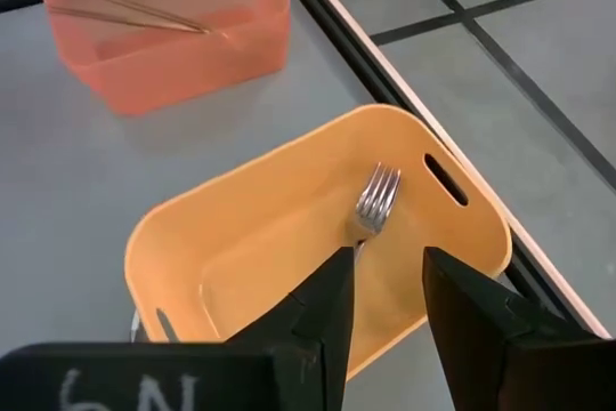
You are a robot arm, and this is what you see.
[INFO] the orange bin seen at 150,66 left/right of gripper: left
[INFO] the fork seen at 375,203 fingertip range (meters): 0.189
[INFO] TCP advance needed to reach the orange bin seen at 150,66 (meters): 0.227
